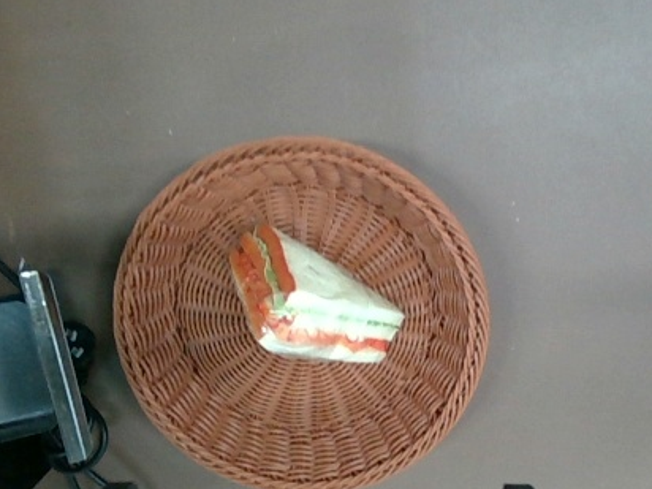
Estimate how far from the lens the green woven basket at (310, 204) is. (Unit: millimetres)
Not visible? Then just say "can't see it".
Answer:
can't see it
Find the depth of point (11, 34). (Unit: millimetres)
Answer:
approximately 504 millimeters
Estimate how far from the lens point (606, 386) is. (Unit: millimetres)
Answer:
approximately 527 millimeters
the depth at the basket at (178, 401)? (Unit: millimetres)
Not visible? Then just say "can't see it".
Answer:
approximately 513 millimeters
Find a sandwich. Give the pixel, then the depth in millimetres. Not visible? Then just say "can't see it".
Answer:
(307, 301), 398 millimeters
